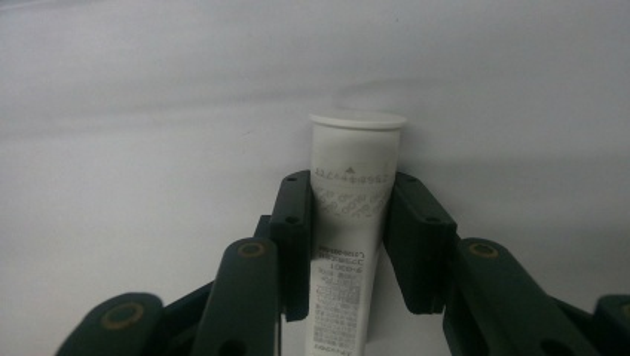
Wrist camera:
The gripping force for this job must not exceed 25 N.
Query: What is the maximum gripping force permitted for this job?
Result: 25 N
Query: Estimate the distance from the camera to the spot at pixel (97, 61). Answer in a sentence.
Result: Judging by eye, the spot at pixel (97, 61) is 11.6 centimeters from the camera.
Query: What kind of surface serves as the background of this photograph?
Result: A plain, whitish surface
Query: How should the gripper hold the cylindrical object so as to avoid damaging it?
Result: Gently, without squeezing too hard
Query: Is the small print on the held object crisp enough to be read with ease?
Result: No
